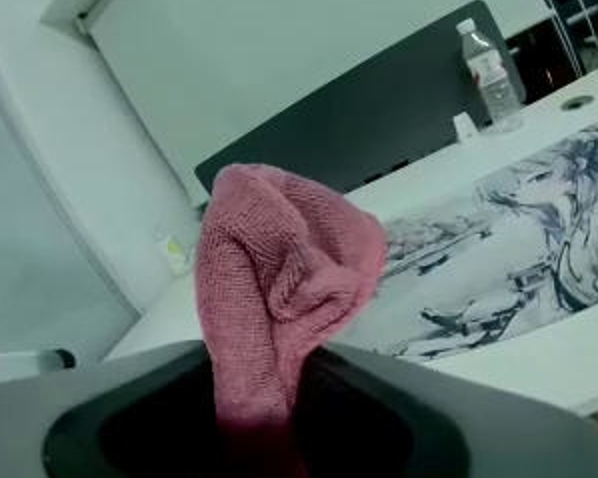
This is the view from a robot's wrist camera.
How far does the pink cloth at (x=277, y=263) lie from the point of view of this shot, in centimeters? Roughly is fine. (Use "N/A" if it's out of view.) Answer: Roughly 9 cm
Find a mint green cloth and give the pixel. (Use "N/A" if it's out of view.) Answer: N/A
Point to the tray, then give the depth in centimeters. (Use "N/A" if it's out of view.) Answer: N/A
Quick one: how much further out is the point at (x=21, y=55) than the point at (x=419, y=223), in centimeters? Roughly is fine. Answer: Roughly 11 cm
